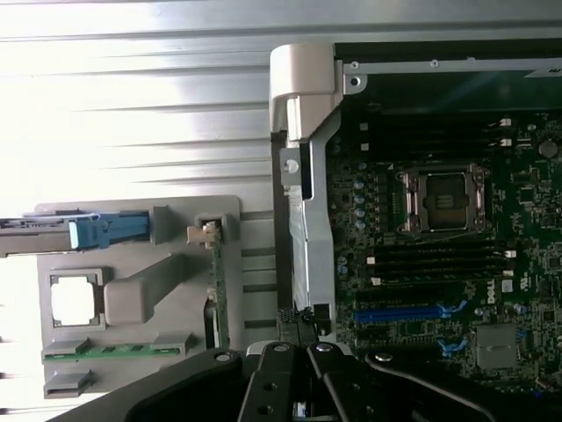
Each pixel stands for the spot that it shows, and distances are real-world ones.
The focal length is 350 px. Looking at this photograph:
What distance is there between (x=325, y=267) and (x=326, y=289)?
1.4cm

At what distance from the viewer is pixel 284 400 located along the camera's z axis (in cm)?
7.8

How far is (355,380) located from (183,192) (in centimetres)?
32.0

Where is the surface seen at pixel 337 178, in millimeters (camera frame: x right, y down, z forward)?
(59, -38, 359)

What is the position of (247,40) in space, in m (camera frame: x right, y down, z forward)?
(-0.035, -0.187, 0.367)

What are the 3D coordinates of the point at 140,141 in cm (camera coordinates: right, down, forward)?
(-15.0, -8.0, 37.1)

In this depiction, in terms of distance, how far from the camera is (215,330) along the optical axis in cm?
29.8

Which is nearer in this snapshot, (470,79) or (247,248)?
(470,79)

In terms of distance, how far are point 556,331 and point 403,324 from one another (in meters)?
0.17

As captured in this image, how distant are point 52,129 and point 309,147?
0.30 m

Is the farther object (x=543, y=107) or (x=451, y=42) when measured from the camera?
(x=543, y=107)

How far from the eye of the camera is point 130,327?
37.1 cm

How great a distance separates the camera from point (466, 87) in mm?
282

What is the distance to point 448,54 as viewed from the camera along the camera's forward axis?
0.691 ft

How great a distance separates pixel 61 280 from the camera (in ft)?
1.16

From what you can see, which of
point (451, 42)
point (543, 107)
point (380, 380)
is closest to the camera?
point (380, 380)

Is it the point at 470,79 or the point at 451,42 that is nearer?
the point at 451,42

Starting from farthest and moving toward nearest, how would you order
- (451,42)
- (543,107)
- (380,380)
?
(543,107) → (451,42) → (380,380)

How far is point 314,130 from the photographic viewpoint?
8.37 inches

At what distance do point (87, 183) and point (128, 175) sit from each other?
45mm

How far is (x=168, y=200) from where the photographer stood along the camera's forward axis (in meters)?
0.37

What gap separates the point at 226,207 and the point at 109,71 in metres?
0.19

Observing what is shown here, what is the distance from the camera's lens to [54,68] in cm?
36.5
